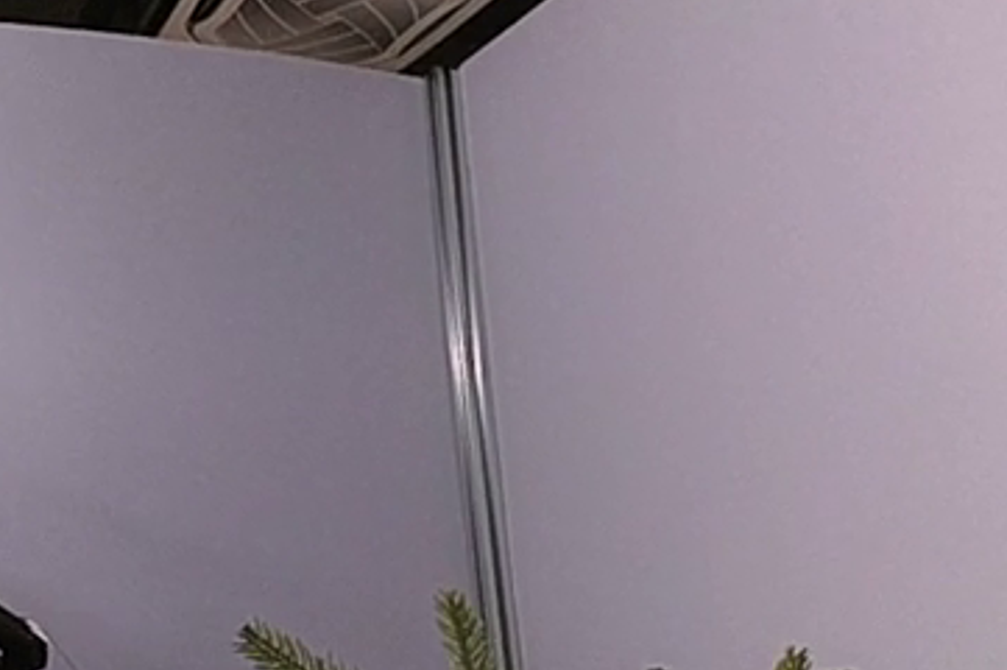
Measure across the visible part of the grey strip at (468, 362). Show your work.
Physical span ~ 63.0 cm
Opposite edges: (437, 71), (500, 656)
Span in pixels = sqrt((500 - 437)**2 + (656 - 71)**2) = 588 px
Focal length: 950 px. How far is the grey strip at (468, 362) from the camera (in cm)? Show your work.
Depth = focal length * physical span / span in pixels = 950 * 63.0 / 588 = 101.8 cm
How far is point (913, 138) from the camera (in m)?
0.578
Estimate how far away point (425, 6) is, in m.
2.899
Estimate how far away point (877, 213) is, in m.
0.606
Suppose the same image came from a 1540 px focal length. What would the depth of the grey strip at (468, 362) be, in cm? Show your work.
Depth = focal length * physical span / span in pixels = 1540 * 63.0 / 588 = 165.0 cm
